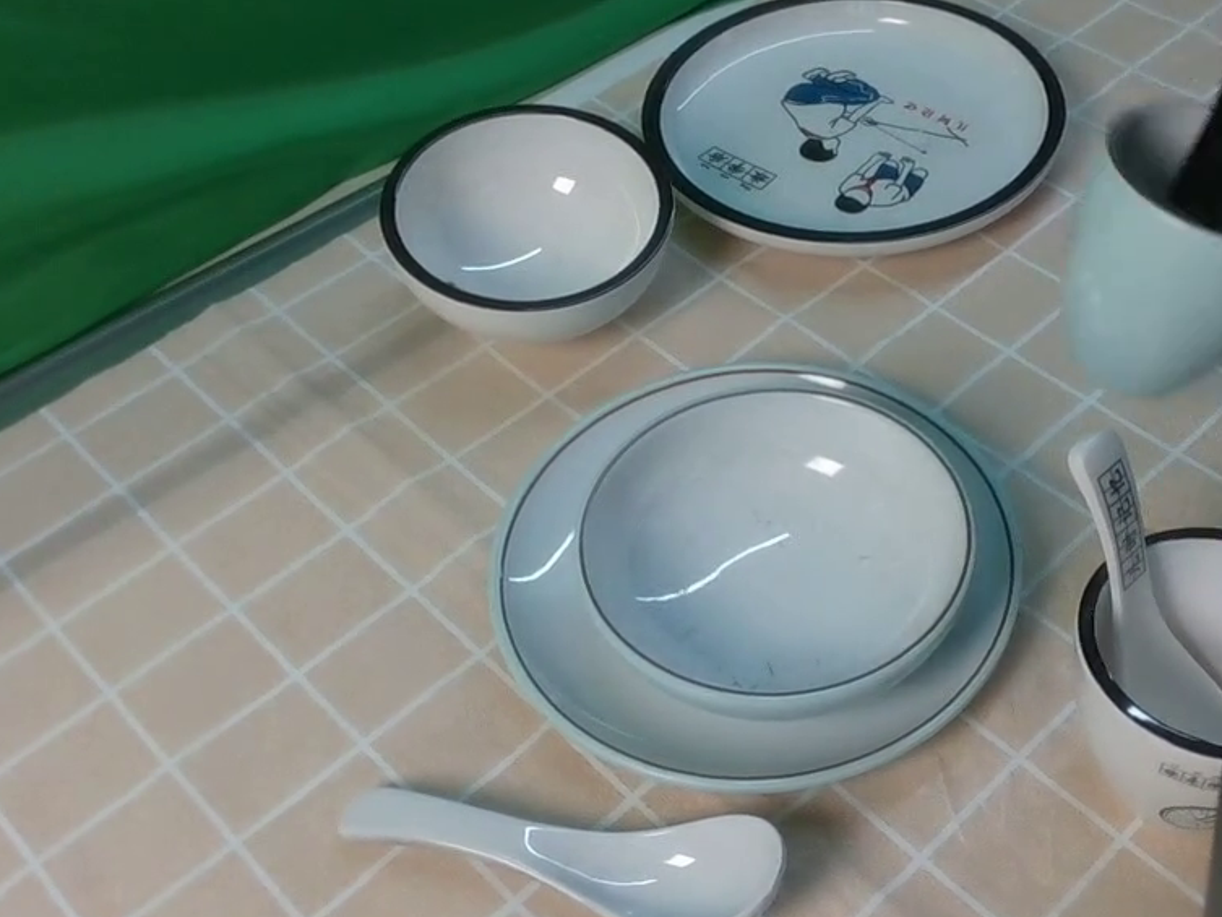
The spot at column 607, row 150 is 5 centimetres above the work surface.
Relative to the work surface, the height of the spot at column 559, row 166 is 4 centimetres.
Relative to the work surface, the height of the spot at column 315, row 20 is 7 centimetres.
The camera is 41 centimetres above the work surface.
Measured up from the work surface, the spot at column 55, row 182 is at 6 centimetres.
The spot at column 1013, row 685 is 0 centimetres above the work surface.
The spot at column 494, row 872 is 0 centimetres above the work surface.
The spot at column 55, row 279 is 2 centimetres above the work surface.
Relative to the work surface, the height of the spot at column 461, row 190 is 4 centimetres.
